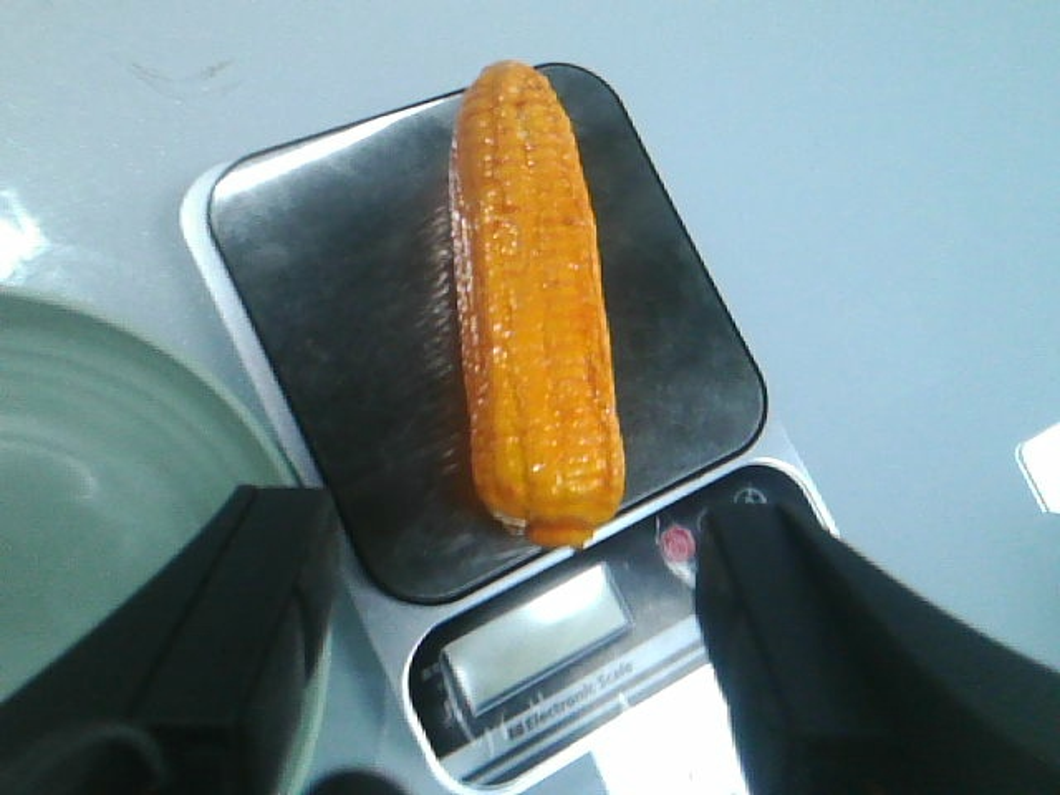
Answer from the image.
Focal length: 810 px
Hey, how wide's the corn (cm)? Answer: 3.8
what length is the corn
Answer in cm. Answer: 13.1
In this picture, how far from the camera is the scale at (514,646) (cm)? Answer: 23.3
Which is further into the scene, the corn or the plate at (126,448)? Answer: plate
